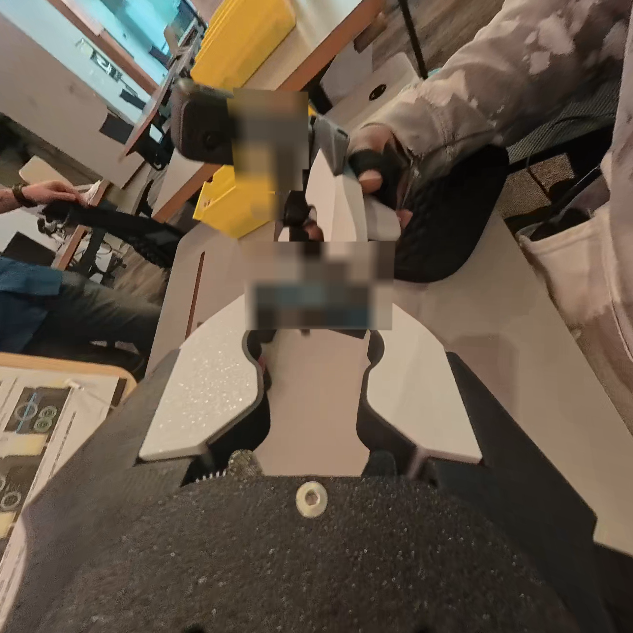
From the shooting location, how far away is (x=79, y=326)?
2.867ft

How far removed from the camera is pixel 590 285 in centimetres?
21.8

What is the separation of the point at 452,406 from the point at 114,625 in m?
0.076

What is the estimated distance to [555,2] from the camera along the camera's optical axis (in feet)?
0.650

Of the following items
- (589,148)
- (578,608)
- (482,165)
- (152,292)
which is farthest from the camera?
(152,292)

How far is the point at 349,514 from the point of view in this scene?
4.7 centimetres

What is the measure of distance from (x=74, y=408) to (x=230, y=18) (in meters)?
0.857

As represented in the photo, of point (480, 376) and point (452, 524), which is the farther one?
point (480, 376)

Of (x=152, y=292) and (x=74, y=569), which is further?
(x=152, y=292)

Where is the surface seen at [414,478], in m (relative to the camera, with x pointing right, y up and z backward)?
(0.024, -0.040, -0.065)

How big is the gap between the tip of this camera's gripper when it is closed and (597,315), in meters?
0.234

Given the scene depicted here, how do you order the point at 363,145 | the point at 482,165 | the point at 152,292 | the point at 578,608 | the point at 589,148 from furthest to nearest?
the point at 152,292, the point at 589,148, the point at 482,165, the point at 363,145, the point at 578,608

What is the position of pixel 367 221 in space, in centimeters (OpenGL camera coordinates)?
(2.9, 5.4, -15.0)

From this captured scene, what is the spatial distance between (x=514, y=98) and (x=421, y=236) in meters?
0.130

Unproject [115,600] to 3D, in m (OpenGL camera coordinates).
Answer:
(-0.029, -0.040, -0.038)

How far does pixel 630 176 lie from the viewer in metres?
0.193

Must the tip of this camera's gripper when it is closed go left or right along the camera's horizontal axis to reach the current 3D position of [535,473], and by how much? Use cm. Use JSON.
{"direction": "right", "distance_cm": 4.9}

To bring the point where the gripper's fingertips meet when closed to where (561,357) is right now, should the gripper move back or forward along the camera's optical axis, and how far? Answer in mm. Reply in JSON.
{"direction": "forward", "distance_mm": 66}

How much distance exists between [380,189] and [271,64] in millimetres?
712

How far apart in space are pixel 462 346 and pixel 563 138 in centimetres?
29.7

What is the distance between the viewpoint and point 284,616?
1.45 inches

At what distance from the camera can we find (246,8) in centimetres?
59.3

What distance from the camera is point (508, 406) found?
0.219 m

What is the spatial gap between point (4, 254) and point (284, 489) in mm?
2481

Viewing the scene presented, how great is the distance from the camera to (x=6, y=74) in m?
4.880

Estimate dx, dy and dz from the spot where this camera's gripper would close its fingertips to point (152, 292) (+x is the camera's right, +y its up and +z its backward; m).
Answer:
(-1.779, 0.246, -2.739)

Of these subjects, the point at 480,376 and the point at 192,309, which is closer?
the point at 480,376
